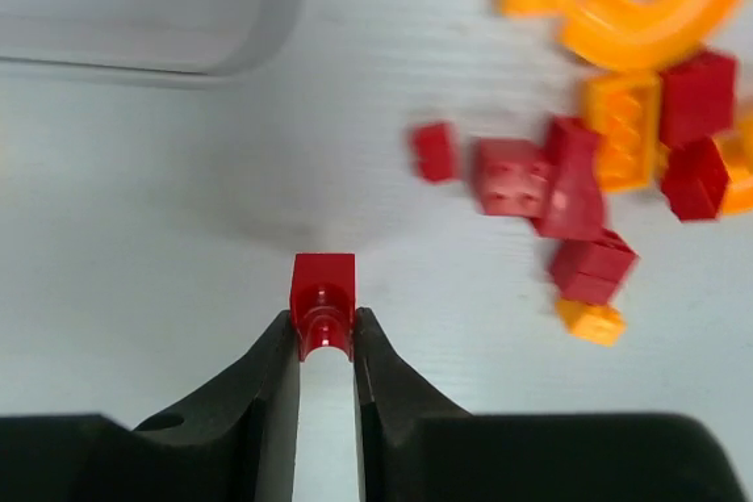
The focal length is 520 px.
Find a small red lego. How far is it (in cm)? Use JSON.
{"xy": [322, 298], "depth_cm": 13.8}
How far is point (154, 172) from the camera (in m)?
0.15
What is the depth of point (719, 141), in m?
0.14
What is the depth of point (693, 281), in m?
0.18
